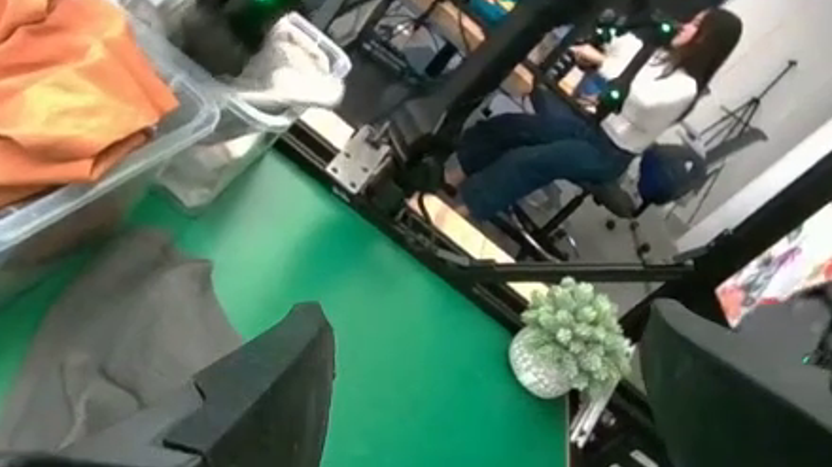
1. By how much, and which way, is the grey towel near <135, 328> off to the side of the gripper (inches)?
Maybe 9.6 inches to the left.
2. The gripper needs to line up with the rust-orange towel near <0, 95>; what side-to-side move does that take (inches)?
Should be 10.6 inches to the left.
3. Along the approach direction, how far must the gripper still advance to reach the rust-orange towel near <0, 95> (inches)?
It's 10.7 inches.
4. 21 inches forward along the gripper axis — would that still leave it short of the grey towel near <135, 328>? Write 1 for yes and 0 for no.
0
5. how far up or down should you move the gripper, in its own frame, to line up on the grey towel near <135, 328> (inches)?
Shift 7.2 inches down.
